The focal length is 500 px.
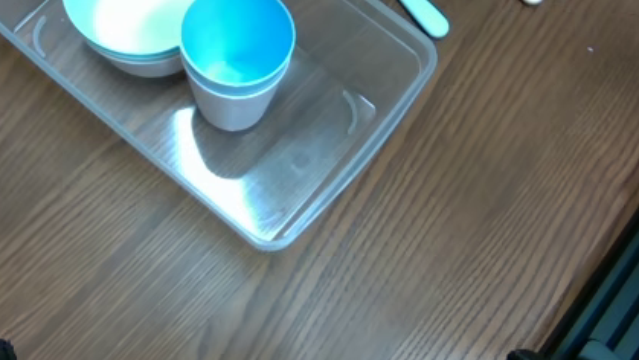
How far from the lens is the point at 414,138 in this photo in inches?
17.17

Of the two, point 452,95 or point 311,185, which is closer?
point 311,185

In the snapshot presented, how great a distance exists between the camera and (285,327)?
377 mm

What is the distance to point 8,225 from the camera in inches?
14.22

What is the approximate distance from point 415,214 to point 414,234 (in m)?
0.017

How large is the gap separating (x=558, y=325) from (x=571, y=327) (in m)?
0.011

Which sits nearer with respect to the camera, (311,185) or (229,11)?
(229,11)

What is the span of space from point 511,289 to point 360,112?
0.188m

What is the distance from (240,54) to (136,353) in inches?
9.49

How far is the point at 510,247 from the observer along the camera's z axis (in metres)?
0.424

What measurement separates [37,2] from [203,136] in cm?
19.0

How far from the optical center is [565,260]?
1.406 feet

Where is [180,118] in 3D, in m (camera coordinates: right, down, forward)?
(-0.117, -0.052, 0.407)

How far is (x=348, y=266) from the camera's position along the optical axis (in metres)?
0.398

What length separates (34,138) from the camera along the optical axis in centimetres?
38.2

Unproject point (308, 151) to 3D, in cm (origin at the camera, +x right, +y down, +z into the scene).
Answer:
(-1.0, -2.3, 41.7)

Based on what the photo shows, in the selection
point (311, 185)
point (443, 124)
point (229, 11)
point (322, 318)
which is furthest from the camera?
point (443, 124)

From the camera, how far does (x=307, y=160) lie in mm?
415

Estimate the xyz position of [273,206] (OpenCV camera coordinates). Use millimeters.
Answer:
(-38, 22, 400)

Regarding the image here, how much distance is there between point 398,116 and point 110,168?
0.752ft

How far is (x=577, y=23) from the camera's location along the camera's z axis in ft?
1.615

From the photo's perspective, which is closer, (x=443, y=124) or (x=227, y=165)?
(x=227, y=165)

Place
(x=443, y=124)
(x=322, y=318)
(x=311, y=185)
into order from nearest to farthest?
1. (x=322, y=318)
2. (x=311, y=185)
3. (x=443, y=124)
